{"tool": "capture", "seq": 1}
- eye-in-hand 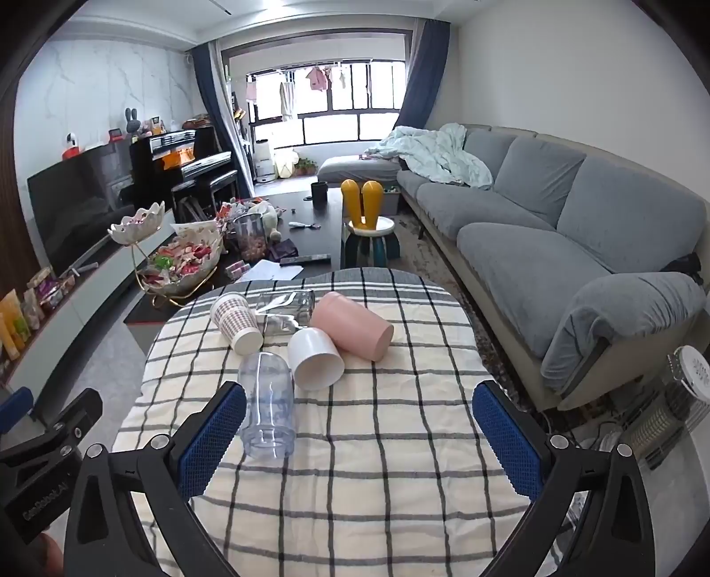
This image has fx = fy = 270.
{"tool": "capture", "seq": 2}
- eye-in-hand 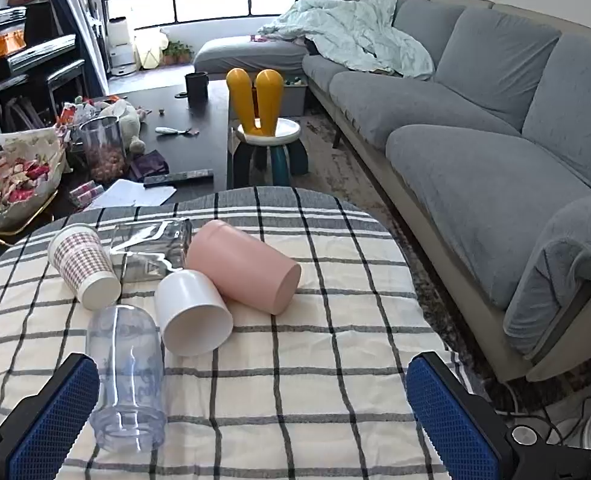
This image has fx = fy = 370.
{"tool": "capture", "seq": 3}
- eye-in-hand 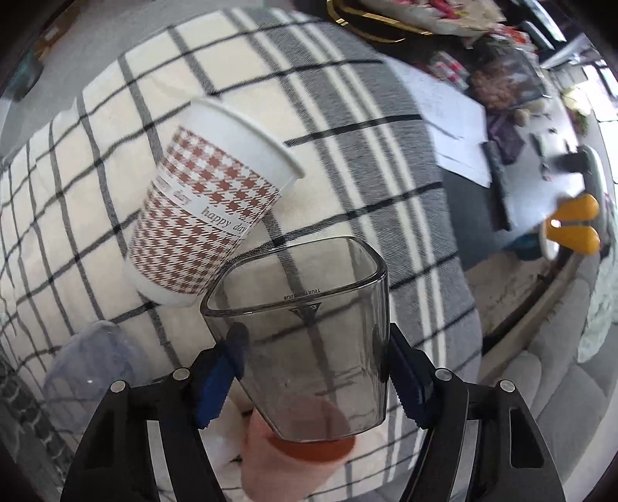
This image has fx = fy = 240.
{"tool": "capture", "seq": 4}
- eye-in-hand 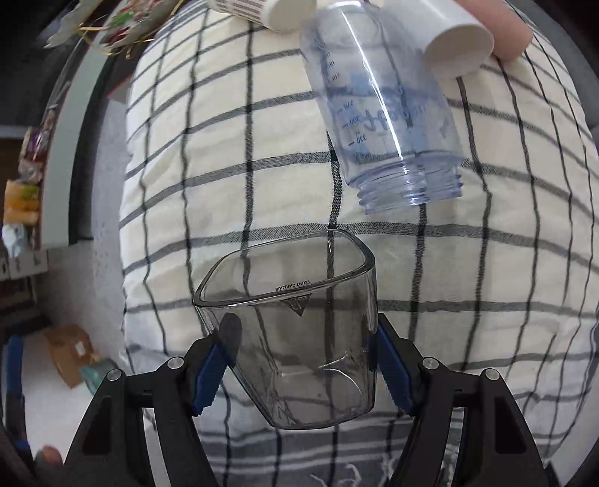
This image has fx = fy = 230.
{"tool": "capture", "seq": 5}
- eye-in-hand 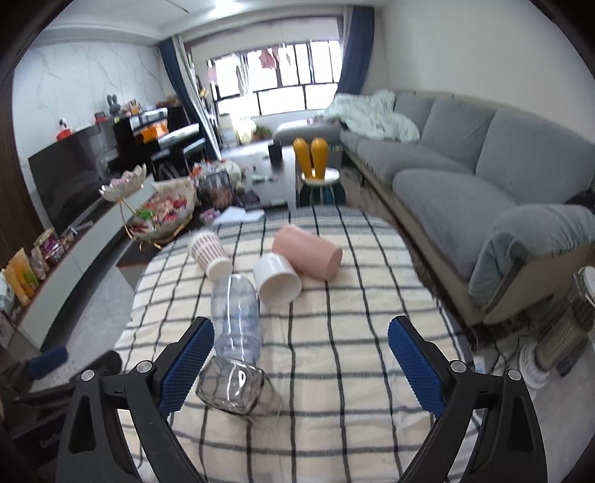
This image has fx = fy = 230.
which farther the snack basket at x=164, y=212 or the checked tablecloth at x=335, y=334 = The snack basket.
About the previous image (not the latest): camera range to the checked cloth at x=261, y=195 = 6.1 inches.
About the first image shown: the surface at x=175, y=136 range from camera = 75.9 inches.
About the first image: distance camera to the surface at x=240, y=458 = 10.7 inches.
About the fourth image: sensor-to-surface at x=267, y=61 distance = 5.5 inches.
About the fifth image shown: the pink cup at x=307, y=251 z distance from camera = 14.7 inches.
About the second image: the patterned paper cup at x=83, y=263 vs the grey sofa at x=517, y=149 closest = The patterned paper cup.
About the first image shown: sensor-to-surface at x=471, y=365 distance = 14.9 inches.
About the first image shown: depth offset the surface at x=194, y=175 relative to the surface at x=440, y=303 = 58.8 inches.
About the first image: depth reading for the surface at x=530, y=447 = 2.4 inches.
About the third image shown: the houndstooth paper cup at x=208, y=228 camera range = 3.7 inches.
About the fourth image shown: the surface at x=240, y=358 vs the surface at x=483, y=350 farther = The surface at x=483, y=350.
